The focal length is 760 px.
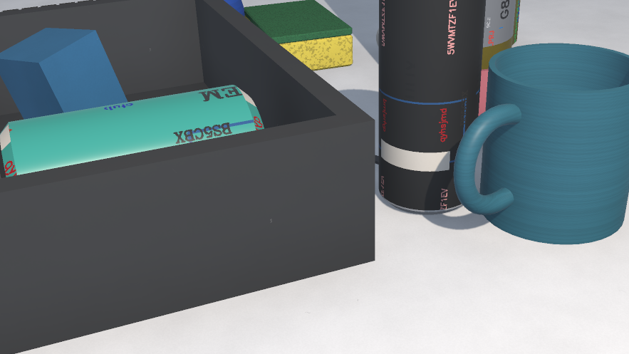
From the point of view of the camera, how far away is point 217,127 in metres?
0.37

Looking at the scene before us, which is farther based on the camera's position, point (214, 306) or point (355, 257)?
point (355, 257)

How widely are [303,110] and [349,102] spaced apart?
38 millimetres

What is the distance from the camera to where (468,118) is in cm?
38.9

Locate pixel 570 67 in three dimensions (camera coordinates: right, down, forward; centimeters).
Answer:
(13.9, -6.0, 41.1)

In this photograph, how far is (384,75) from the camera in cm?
38.8

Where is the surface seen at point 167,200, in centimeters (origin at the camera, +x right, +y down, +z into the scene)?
(-6.2, 1.0, 31.7)

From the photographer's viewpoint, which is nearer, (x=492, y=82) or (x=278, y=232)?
(x=278, y=232)

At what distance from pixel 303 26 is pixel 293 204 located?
1.052 ft

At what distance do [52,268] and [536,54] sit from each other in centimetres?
26.9

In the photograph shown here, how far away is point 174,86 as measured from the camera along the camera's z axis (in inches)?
23.59

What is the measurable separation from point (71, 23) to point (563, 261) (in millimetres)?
381

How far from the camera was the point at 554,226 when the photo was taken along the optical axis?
37.6 cm

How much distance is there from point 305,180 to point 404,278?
2.71 inches

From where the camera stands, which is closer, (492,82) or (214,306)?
(214,306)

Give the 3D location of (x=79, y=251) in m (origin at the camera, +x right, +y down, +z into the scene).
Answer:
(-0.097, 0.031, 0.312)

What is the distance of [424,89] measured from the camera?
37.5 cm

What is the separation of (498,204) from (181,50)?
0.31 metres

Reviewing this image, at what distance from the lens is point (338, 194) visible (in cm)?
34.9

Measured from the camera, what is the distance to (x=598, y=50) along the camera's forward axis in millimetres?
399

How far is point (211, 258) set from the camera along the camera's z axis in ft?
1.10
